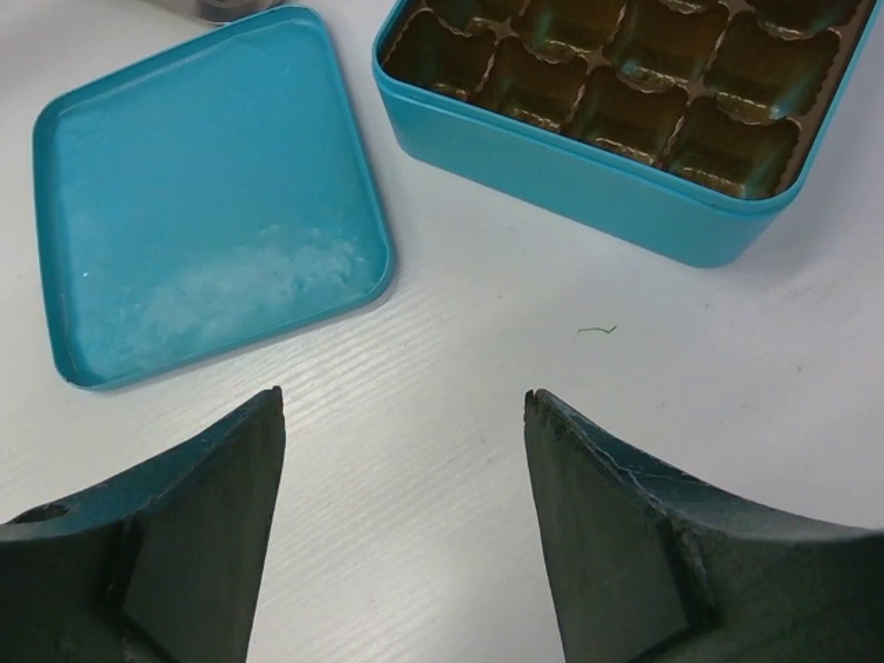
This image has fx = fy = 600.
Scanning sideways across the image, starting from which edge, left or right, would the teal box at (600, 178) turn up later?
(A) left (B) right
A
Is the teal lid closer to the right or left edge of the photo?
(A) left (B) right
A
Scanning sideways across the image, starting from which edge, left or right, would the teal lid turn up sooner?
(A) right (B) left
B
